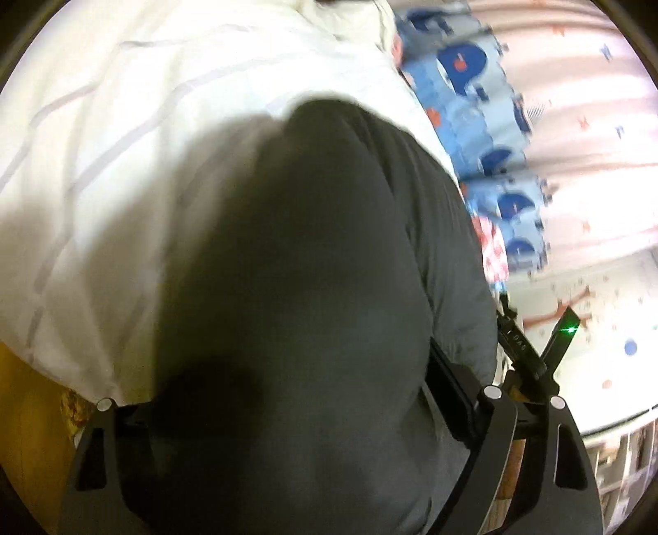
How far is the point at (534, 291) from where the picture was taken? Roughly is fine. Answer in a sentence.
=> The camera is separated from the point at (534, 291) by 144 cm.
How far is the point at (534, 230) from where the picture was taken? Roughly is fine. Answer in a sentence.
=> The camera is separated from the point at (534, 230) by 110 cm.
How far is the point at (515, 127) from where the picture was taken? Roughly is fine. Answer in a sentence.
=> The camera is separated from the point at (515, 127) by 76 cm.
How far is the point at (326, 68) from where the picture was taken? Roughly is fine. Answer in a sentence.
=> The camera is separated from the point at (326, 68) by 31 cm.
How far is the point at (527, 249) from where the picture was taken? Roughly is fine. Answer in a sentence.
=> The camera is separated from the point at (527, 249) by 122 cm.
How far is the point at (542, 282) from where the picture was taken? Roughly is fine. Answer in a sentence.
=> The camera is separated from the point at (542, 282) by 142 cm.
